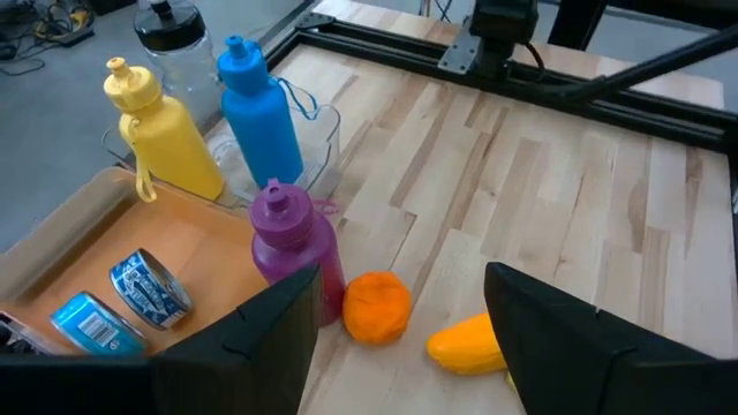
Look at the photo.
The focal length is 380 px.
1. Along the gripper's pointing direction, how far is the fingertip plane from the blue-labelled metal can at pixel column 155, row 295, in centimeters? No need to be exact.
21 centimeters
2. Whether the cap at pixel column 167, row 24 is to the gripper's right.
No
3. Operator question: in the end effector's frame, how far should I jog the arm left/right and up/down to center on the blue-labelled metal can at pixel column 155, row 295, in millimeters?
218 millimeters left, 141 millimeters down
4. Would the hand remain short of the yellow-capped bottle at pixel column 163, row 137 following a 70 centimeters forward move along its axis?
No
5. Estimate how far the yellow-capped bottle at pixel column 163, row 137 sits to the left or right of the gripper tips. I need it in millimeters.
234 millimeters left
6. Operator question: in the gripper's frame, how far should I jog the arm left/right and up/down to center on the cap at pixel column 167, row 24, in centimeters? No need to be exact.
22 centimeters left, 10 centimeters up
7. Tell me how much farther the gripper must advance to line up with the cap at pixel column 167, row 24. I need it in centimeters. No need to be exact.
32 centimeters
